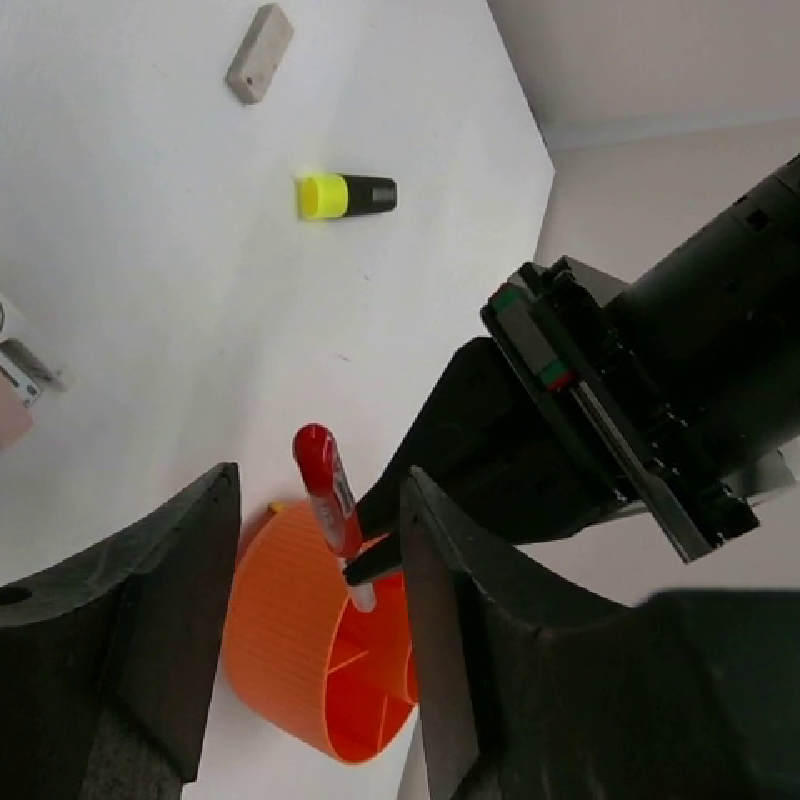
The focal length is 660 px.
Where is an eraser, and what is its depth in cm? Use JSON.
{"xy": [255, 62], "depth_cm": 35.4}
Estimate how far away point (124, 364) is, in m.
0.322
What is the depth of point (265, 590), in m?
0.371
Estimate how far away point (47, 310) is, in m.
0.285
